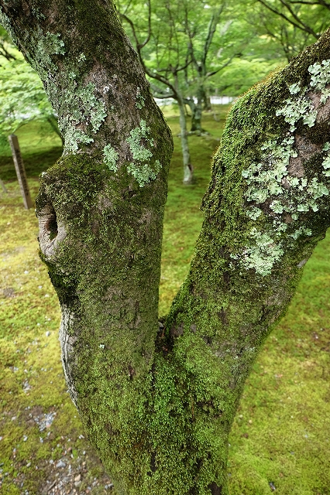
Question: Let's figure out how wide the wooden stake is. Tell me briefly.
Answer: Maybe 0.09 metres.

Question: What distance separates the wooden stake from the camera? Tell me briefly.
Answer: 3.74 metres.

Question: What's the distance between the slender tree trunk at column 184, row 144 and the wooden stake at column 20, row 171? Tell me briefly.
Answer: About 1.88 metres apart.

Question: I need the length of the wooden stake. Tell me briefly.
Answer: Looks like 0.83 metres.

